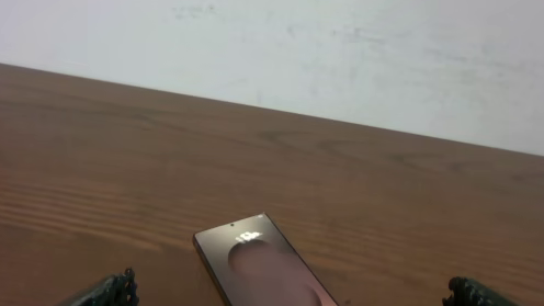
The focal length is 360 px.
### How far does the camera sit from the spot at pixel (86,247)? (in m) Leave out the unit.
0.312

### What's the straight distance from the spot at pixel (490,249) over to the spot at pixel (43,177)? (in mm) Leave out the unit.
486

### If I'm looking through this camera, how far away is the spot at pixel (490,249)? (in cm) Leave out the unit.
37.0

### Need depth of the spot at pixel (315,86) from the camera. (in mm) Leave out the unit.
593

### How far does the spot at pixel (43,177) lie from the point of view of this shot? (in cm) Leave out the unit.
38.7

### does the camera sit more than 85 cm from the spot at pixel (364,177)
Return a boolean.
false

